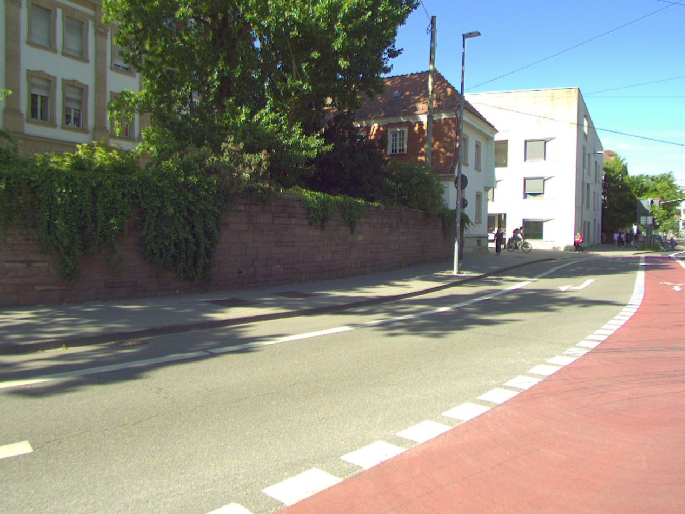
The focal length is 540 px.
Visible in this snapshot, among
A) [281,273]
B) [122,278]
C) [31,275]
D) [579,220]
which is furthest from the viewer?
[579,220]

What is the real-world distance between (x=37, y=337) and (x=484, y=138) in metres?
32.6

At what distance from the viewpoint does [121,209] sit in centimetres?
1044

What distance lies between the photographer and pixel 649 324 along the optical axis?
10.0 metres

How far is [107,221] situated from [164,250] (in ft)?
4.51

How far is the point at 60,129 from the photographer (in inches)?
1211

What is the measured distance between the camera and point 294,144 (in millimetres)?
17088

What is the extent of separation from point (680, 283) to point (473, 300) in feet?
26.9

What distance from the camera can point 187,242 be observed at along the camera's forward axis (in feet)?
38.1

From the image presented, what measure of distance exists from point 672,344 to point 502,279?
34.7ft

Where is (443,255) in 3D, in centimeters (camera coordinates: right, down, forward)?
(474, -11, 2630)

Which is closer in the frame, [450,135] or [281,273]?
[281,273]

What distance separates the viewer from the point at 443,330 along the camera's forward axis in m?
9.02

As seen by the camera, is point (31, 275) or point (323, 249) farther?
point (323, 249)

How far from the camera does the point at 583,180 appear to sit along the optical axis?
51008mm

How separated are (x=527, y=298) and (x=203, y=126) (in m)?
10.7

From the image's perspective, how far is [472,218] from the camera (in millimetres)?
33951

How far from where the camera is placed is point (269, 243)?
14.1 m

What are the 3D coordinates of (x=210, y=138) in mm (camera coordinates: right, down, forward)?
(-4166, -3573, 16402)

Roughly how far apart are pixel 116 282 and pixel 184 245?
5.29ft

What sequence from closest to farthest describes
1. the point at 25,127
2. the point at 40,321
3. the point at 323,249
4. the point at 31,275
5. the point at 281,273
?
the point at 40,321 → the point at 31,275 → the point at 281,273 → the point at 323,249 → the point at 25,127

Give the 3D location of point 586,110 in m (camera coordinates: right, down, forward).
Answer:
(22.06, -12.92, 51.35)

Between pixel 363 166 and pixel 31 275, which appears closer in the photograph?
pixel 31 275
